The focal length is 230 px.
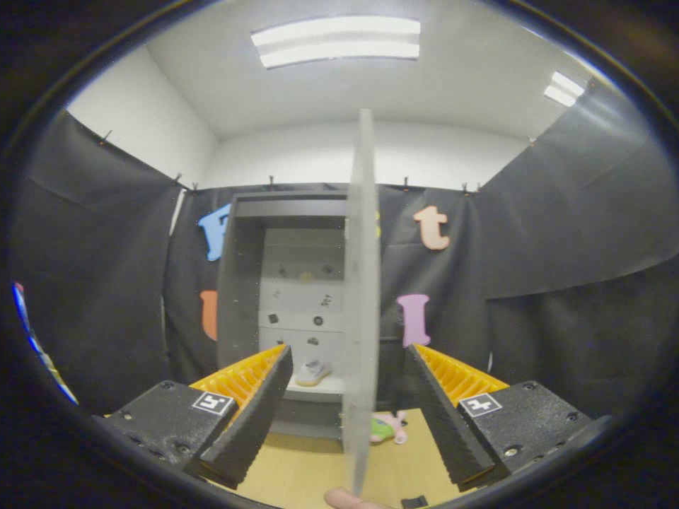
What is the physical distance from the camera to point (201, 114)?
60.60 inches

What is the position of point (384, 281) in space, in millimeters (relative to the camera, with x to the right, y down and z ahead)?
(218, 151, 1105)

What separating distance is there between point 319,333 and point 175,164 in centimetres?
183.5

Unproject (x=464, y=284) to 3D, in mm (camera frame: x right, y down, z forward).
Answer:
(642, 173, 1064)

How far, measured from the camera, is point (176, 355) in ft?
3.070

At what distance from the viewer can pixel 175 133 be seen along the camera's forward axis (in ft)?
4.273

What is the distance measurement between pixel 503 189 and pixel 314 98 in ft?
5.580

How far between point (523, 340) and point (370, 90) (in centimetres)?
222.0

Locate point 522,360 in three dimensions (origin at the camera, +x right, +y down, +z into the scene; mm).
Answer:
(835, 546, 699)

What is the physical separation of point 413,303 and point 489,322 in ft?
1.478

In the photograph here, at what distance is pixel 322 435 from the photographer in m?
0.472

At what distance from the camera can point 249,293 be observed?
0.751 metres

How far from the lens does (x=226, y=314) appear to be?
59.4cm

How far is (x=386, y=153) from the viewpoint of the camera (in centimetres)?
158.7

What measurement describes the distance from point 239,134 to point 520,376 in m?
3.078

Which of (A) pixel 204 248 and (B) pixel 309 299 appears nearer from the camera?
(B) pixel 309 299

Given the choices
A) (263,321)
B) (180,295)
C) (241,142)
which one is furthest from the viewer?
(241,142)

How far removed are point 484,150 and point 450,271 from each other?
1.453m

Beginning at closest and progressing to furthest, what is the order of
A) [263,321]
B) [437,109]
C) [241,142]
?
[263,321]
[437,109]
[241,142]

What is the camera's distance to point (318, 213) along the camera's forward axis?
25.03 inches

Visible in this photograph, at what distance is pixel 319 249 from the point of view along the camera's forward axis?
0.895m

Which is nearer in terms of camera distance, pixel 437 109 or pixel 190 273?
pixel 190 273

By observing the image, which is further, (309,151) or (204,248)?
(309,151)
